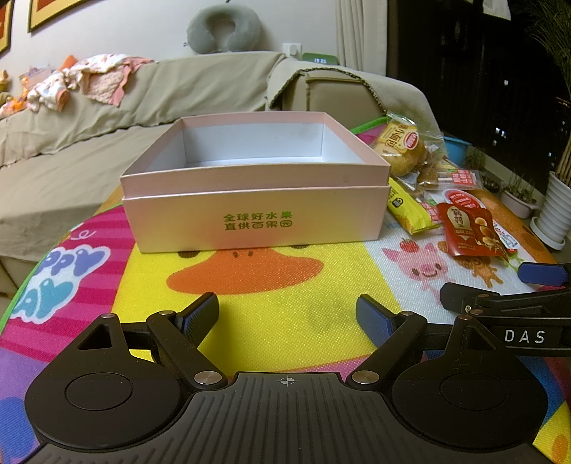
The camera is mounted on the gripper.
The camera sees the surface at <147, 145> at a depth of 66 centimeters.
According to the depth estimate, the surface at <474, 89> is 180 centimeters from the camera.
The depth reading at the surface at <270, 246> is 21 centimeters.
